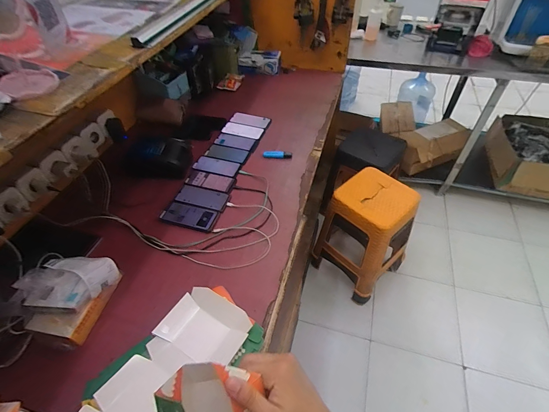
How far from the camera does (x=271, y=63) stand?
1.553 meters

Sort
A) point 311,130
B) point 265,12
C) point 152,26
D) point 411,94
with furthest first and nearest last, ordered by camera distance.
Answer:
point 411,94, point 265,12, point 311,130, point 152,26

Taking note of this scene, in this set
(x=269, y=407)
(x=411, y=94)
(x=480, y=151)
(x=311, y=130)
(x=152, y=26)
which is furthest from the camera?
(x=411, y=94)

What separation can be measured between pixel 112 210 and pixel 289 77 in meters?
1.121

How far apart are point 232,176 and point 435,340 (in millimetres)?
1292

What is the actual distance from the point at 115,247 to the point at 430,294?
1511 mm

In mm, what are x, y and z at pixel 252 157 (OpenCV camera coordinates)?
(-82, -181, 1105)

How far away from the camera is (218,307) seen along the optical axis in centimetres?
64.8

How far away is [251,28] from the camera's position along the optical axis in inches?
60.32

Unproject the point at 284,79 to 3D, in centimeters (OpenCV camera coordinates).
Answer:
(5.5, -67.5, 157.5)

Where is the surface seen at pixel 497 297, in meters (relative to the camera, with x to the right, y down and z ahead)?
(1.232, 0.504, 1.625)

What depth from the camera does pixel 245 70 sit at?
1.558m

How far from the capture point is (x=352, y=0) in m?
1.314

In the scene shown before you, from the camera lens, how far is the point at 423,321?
1.522m

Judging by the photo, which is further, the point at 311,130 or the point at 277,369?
the point at 311,130

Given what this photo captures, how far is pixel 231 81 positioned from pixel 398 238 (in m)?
1.139

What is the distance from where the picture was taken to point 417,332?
151.3cm

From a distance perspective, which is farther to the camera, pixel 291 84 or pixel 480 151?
pixel 480 151

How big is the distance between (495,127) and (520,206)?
54.5cm

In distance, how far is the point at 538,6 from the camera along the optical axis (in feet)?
4.589

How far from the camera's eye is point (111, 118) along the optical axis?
1.153 meters

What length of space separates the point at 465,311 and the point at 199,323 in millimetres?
1617

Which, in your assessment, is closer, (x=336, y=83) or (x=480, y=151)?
(x=336, y=83)
